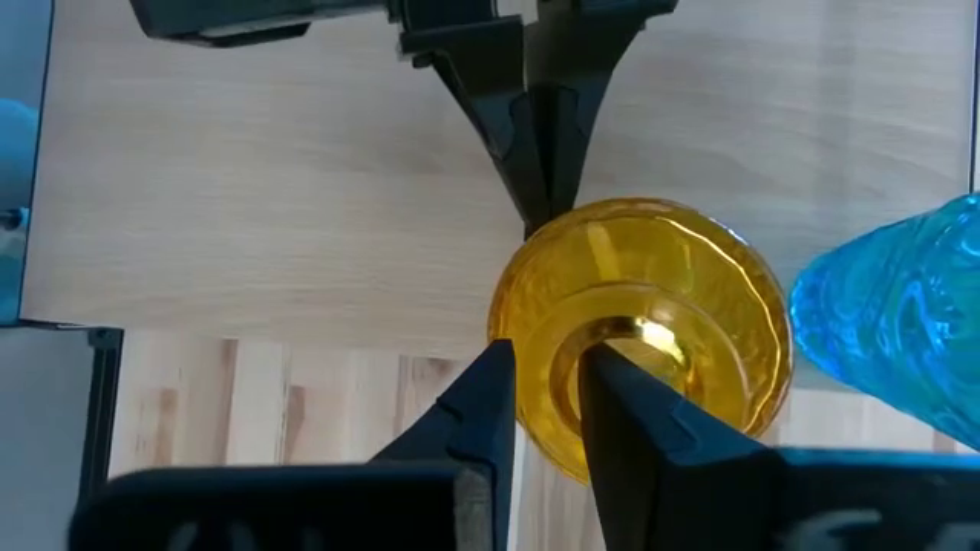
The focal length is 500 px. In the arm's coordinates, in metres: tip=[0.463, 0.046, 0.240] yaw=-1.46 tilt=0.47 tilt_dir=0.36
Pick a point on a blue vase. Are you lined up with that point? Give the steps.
Blue vase: pixel (885, 293)
Spot straight below the gripper: (554, 343)
Gap right in the picture ≈ 0.091 m
Gap up in the picture ≈ 0.017 m
Picture right, in the arm's axes = (cos(yaw), sin(yaw)) = (cos(-1.46), sin(-1.46)) = (0.111, -0.994)
Picture up, in the arm's axes = (-sin(yaw), cos(yaw)) = (0.994, 0.111)
Move = gap right × picture right + gap up × picture up = 0.091 × (0.111, -0.994) + 0.017 × (0.994, 0.111) = (0.027, -0.089) m
Target = tip + move = (0.463, 0.046) + (0.027, -0.089) = (0.490, -0.043) m
Distance to move = √(0.027² + (-0.089)²) = 0.093 m
Lined up (within 0.02 m)? 0.093 ≥ 0.02, so no
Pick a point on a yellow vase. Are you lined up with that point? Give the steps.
Yellow vase: pixel (634, 276)
Spot straight below the gripper: (554, 343)
Gap right in the picture ≈ 0.019 m
Gap up in the picture ≈ 0.018 m
Picture right, in the arm's axes = (cos(yaw), sin(yaw)) = (cos(-1.46), sin(-1.46)) = (0.111, -0.994)
Picture up, in the arm's axes = (-sin(yaw), cos(yaw)) = (0.994, 0.111)
Move = gap right × picture right + gap up × picture up = 0.019 × (0.111, -0.994) + 0.018 × (0.994, 0.111) = (0.020, -0.017) m
Target = tip + move = (0.463, 0.046) + (0.020, -0.017) = (0.483, 0.029) m
Distance to move = √(0.020² + (-0.017)²) = 0.026 m
Lined up (within 0.02 m)? 0.026 ≥ 0.02, so no
